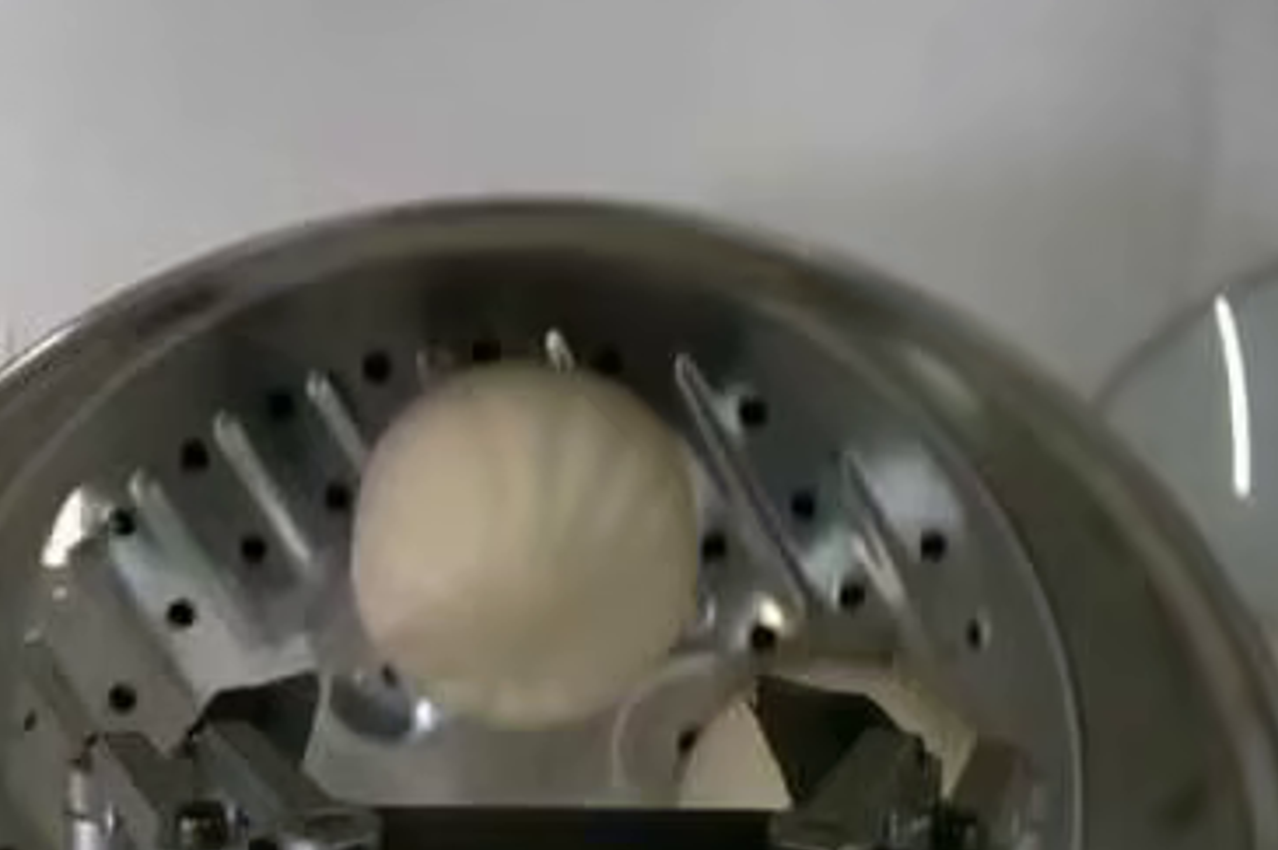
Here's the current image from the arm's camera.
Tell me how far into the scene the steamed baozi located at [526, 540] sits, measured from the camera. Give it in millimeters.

About 220mm.

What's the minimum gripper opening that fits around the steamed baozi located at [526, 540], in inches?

About 2.8in.

